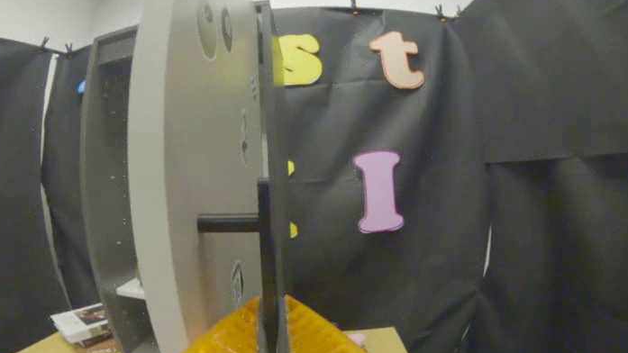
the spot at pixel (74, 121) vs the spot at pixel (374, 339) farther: the spot at pixel (74, 121)
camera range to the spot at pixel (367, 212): 0.958 metres
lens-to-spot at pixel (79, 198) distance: 0.874 metres
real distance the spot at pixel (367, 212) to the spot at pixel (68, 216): 1.184 metres
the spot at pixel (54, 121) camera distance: 0.888 metres
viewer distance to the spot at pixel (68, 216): 0.867 metres
